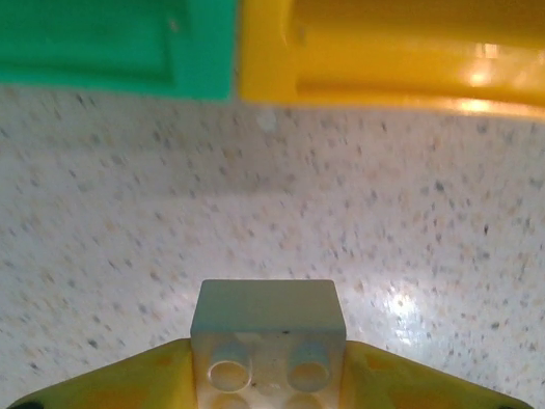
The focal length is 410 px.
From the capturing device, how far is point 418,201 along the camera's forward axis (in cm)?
16.2

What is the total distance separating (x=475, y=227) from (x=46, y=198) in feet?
0.56

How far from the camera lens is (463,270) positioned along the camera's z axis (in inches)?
6.81

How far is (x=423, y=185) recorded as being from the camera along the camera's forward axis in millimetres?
160

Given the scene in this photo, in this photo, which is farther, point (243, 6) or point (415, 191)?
point (415, 191)

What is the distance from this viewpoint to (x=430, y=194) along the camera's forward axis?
0.16 meters

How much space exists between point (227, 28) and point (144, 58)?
0.081ft

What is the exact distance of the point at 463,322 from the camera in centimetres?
18.1

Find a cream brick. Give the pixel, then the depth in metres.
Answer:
(265,315), 0.090 metres

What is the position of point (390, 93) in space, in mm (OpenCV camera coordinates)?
(33, -30, 113)

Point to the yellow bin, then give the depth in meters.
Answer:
[418,60], 0.103 meters

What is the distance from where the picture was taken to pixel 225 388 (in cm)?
8.6

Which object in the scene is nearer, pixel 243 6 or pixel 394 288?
pixel 243 6

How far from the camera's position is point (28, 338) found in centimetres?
16.3

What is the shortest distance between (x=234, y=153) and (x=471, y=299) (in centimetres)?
12.2

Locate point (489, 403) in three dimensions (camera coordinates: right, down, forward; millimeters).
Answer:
(34, 31, 63)

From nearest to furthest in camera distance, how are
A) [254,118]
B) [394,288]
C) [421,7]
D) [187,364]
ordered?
[187,364] → [421,7] → [254,118] → [394,288]

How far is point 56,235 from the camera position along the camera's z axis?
0.15 meters
